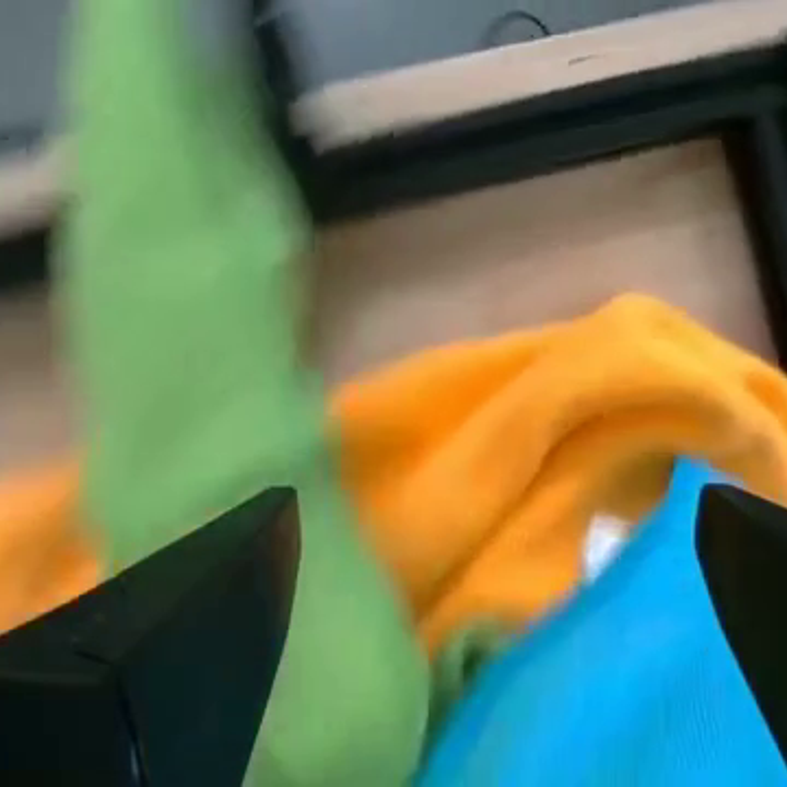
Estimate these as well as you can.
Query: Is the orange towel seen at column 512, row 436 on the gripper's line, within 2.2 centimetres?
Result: no
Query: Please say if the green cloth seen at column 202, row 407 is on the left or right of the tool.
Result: left
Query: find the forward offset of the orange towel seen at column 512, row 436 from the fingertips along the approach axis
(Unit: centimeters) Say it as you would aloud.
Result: ten centimetres
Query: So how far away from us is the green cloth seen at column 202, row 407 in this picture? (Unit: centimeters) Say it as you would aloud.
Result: eighteen centimetres
